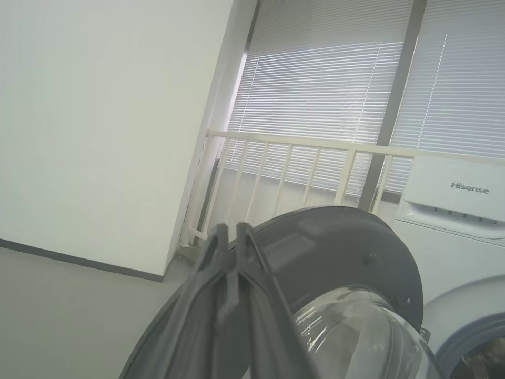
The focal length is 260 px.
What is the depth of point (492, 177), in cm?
44.0
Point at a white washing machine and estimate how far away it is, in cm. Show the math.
Position in the image: (485, 224)
Opposite edges: (484, 164), (484, 343)
Apparent size = 343 - 164 = 179 px
Physical size ≈ 30.7 cm
Depth = focal length * physical size / apparent size = 260 * 30.7 / 179 = 44.6 cm
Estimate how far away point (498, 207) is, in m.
0.427
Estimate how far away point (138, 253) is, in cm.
151.8
